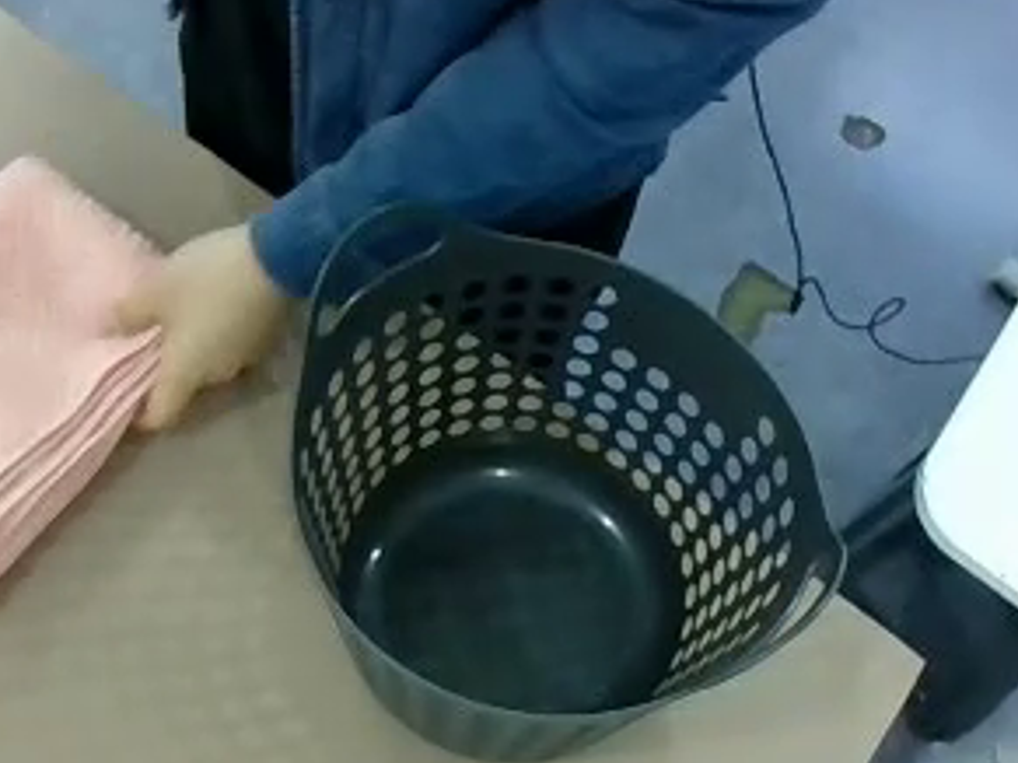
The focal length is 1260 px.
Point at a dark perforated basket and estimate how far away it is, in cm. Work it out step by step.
Pixel: (564, 519)
Opposite edges: (422, 217), (652, 704)
Span in pixels = sqrt((652 - 422)**2 + (704 - 217)**2) = 539 px
Real span ~ 31.0 cm
Depth = focal length * real span / span in pixels = 1260 * 31.0 / 539 = 72.5 cm
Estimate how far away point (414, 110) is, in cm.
65.7
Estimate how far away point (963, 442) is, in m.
0.872
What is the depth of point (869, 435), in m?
1.926
